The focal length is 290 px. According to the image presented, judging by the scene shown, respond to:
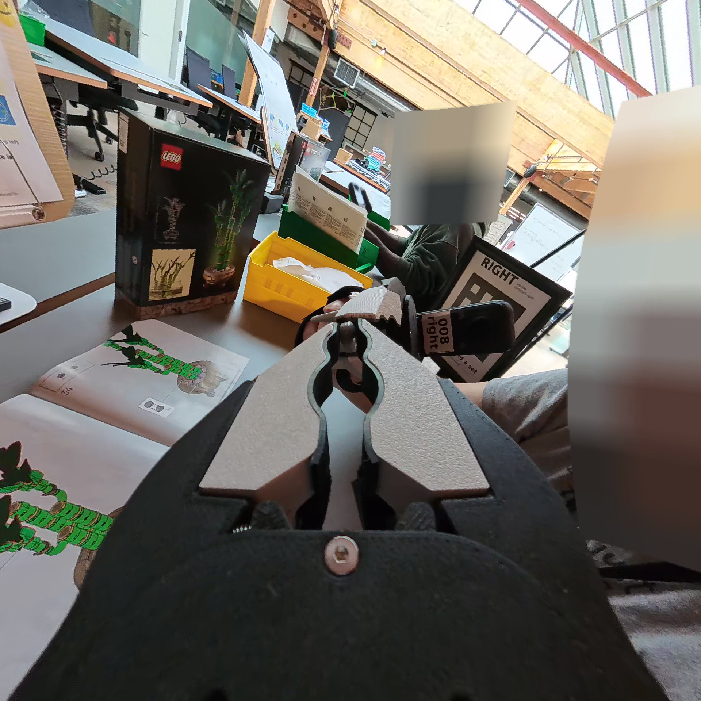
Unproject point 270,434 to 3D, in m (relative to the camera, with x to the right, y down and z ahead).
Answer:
(-0.021, 0.022, 0.077)

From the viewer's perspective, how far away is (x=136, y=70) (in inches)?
78.46

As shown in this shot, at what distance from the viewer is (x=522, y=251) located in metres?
3.249

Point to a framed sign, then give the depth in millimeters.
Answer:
[499,276], 641 millimeters

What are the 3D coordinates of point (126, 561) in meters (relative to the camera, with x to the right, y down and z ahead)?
(-0.040, 0.038, 0.053)

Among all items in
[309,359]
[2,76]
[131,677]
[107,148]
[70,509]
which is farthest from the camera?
[107,148]

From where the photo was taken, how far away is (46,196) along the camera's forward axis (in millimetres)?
331

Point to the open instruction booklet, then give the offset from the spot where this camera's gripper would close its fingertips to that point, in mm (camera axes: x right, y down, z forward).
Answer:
(152,379), offset (-260, 52, 233)

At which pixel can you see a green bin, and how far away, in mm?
(322, 235), 869 mm

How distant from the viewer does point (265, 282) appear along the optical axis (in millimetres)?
594

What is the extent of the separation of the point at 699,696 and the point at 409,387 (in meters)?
0.326

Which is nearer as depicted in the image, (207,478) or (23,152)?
(207,478)

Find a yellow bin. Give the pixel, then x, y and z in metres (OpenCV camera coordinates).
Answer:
[288, 288], at (-0.126, -0.126, 0.600)

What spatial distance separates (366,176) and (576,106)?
4143mm

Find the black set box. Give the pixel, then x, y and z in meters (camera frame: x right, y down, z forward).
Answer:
(182, 227), at (-0.237, -0.173, 0.414)

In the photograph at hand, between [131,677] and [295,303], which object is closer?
[131,677]

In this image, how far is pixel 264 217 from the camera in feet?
3.414

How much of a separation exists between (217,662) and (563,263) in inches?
153.44

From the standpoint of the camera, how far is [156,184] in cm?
35.5

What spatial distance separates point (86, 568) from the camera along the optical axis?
0.236 metres

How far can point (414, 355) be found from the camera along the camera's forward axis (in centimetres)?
26.4

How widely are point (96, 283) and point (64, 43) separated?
2.220 m
